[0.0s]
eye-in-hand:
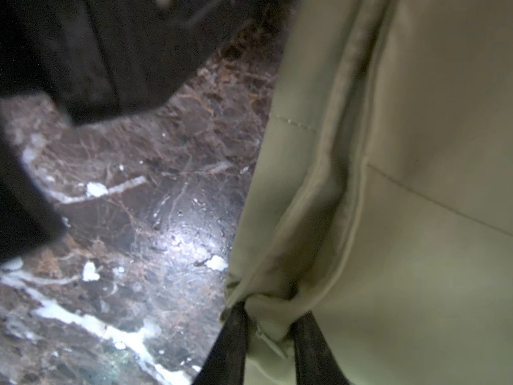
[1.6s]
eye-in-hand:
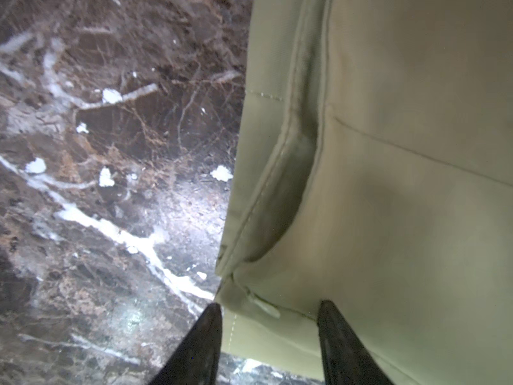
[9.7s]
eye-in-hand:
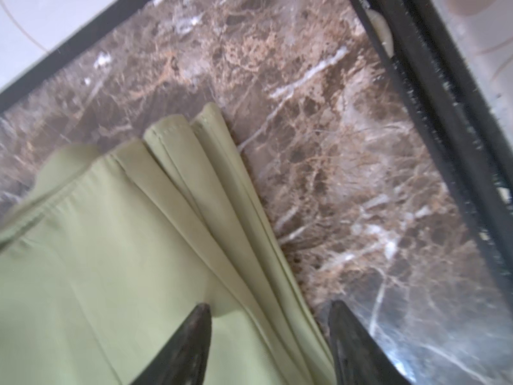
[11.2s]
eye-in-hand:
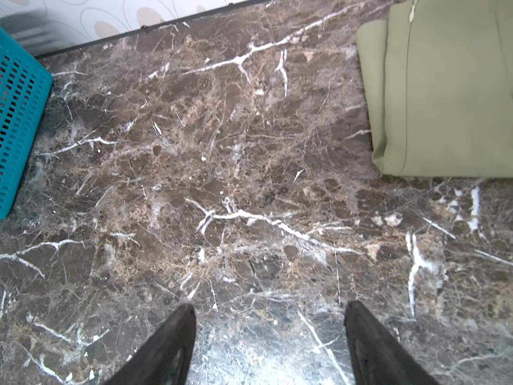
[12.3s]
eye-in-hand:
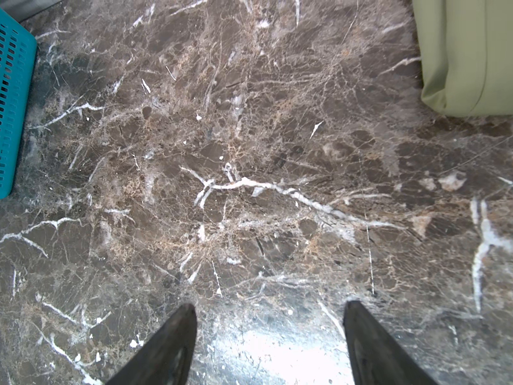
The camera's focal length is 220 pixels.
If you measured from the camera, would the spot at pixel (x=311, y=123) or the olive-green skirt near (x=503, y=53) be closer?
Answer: the olive-green skirt near (x=503, y=53)
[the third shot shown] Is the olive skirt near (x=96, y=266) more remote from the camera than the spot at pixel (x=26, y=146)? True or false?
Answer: false
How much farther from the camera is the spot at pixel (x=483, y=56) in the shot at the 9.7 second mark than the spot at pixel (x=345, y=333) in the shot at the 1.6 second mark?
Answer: 41 mm
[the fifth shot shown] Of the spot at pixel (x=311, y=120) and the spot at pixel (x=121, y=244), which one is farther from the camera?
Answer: the spot at pixel (x=121, y=244)
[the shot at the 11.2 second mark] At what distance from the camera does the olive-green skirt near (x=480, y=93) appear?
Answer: 186 mm
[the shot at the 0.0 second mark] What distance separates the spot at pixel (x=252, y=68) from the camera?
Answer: 89 mm
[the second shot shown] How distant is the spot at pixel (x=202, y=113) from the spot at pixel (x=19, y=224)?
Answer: 127 mm
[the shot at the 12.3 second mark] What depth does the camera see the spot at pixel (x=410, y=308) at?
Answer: 151 mm
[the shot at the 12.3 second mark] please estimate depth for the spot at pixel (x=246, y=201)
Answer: 216 mm
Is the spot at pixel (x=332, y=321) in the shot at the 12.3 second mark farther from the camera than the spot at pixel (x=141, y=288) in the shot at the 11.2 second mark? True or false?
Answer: false
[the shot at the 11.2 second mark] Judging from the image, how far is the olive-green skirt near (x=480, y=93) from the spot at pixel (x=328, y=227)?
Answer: 183 mm
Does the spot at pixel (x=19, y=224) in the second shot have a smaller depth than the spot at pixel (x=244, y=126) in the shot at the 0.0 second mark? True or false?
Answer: false
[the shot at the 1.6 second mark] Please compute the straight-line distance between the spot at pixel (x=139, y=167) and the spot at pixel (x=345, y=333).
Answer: 117 mm
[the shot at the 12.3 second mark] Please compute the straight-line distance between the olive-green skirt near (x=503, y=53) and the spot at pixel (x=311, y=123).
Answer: 124 mm
